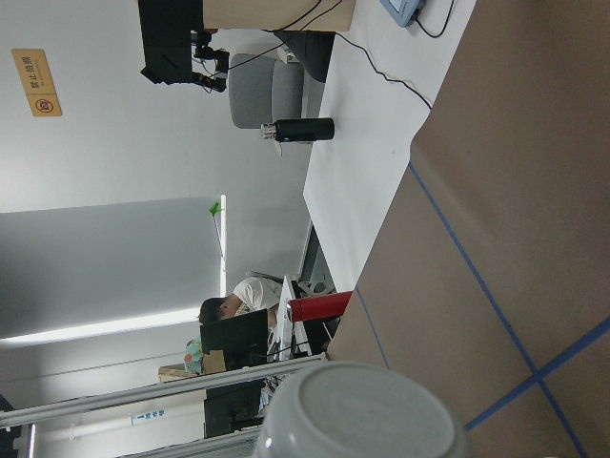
At what distance from the camera does the point at column 517, row 117 appear? (in cm) Return JSON.
Answer: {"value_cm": 53.4}
distance camera the point at column 341, row 323
(in cm) Return JSON.
Answer: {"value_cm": 120.8}
For the point at column 308, row 64 and the point at column 585, row 160, which is farther from the camera? Return JSON.
Answer: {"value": "point at column 308, row 64"}
What distance is there between the point at column 587, row 416 and the point at column 517, row 117? (in cm) Return JSON.
Answer: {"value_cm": 34.8}
Find the depth of the point at column 587, row 416. (in cm) Return JSON.
Answer: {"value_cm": 48.0}
How far does the point at column 542, row 151 lie from the point of view of this shot? (in cm) Return JSON.
Answer: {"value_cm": 50.2}
Is the point at column 503, row 43 at less than 20 centimeters from the camera? Return JSON.
Answer: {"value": false}
